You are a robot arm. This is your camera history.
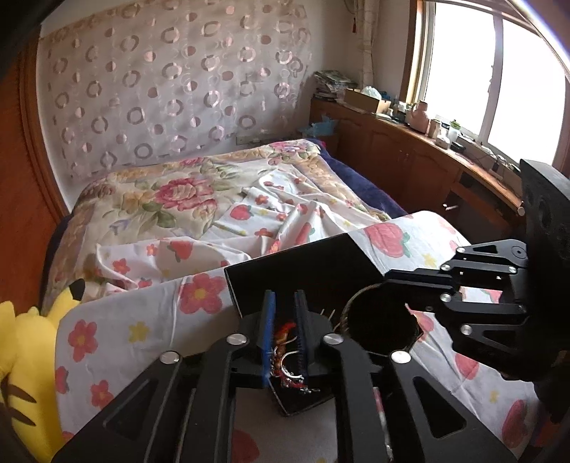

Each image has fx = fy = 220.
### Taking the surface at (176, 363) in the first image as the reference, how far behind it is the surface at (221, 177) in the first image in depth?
about 886 mm

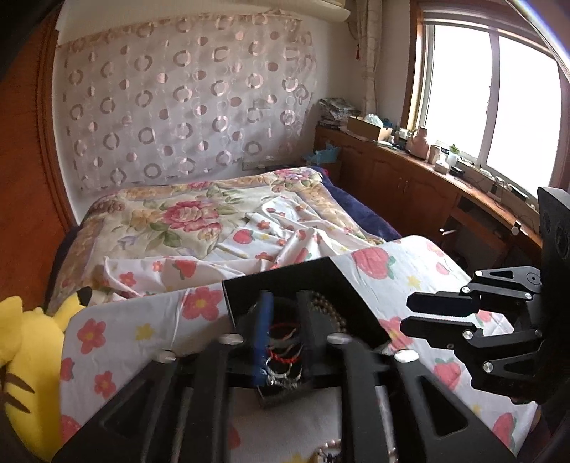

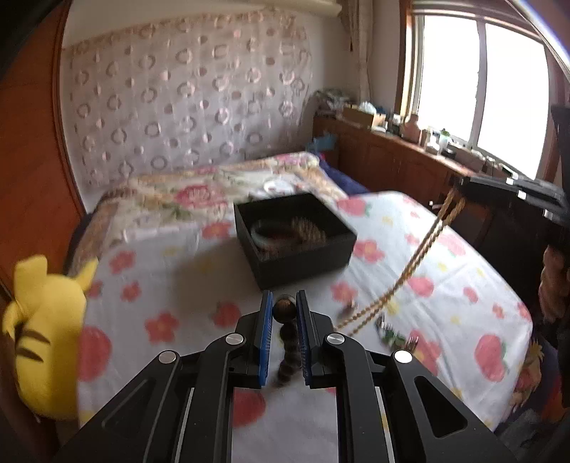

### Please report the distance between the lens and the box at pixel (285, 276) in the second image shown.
about 244 mm

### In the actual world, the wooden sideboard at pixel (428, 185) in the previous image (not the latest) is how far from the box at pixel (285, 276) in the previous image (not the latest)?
about 1339 mm

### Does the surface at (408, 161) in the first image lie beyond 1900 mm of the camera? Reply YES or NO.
NO

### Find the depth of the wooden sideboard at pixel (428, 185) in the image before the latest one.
about 1144 mm

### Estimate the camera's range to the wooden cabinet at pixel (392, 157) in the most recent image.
about 1388 mm

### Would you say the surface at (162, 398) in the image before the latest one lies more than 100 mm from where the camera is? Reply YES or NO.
NO

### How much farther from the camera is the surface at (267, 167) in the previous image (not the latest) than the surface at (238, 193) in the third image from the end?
1182 mm

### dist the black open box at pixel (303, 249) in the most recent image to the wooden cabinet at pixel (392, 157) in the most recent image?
about 1522 mm

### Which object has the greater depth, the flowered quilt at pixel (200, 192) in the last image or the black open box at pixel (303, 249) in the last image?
the flowered quilt

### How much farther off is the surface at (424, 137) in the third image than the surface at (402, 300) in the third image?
about 1034 mm

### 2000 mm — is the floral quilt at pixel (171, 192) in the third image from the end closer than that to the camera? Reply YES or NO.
YES

